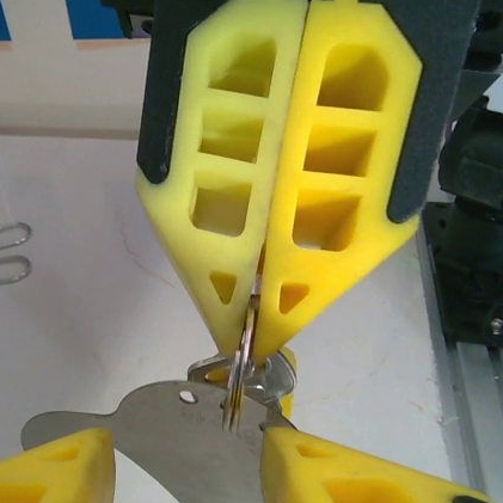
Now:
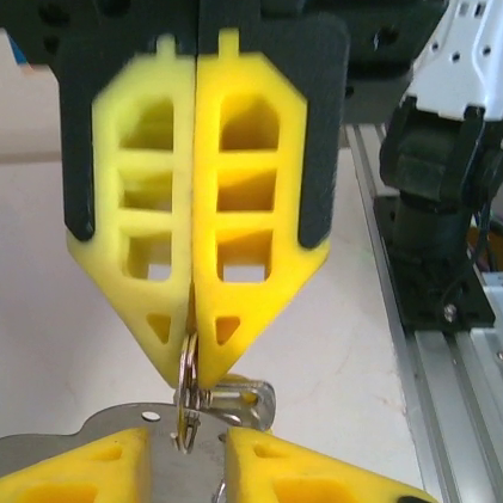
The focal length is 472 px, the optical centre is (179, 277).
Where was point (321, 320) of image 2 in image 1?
[359, 320]
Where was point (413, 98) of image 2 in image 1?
[486, 98]
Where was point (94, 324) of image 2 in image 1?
[127, 299]
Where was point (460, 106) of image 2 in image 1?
out of view
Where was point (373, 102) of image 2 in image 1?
moved
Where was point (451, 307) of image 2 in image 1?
[498, 321]
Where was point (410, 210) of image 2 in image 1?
[465, 217]
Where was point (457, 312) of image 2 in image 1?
out of view
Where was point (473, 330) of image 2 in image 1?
out of view
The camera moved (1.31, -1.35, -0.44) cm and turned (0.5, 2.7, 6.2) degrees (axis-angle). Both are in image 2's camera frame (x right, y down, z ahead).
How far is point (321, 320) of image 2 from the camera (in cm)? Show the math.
In image 1: (359, 320)
Lens distortion: small
Without the rotation = (359, 320) rotated by (-0.5, -2.7, -6.2) degrees = (338, 305)
Disparity in x = 338 − 321 = 17 px
Pixels from centre = 338 − 179 = 159 px
Depth = (focal length × move right − pixels from centre × move ahead) ÷ disparity = (472 × 1.31 − 159 × (-0.44)) ÷ 17 = (618.32 − (-69.96)) ÷ 17 = 688.28 ÷ 17 = 40.5 cm
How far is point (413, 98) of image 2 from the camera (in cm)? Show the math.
In image 1: (486, 98)
Lens distortion: small
Without the rotation = (486, 98) rotated by (-0.5, -2.7, -6.2) degrees = (434, 78)
Disparity in x = 434 − 413 = 21 px
Pixels from centre = 434 − 179 = 255 px
Depth = (focal length × move right − pixels from centre × move ahead) ÷ disparity = (472 × 1.31 − 255 × (-0.44)) ÷ 21 = (618.32 − (-112.2)) ÷ 21 = 730.52 ÷ 21 = 34.8 cm
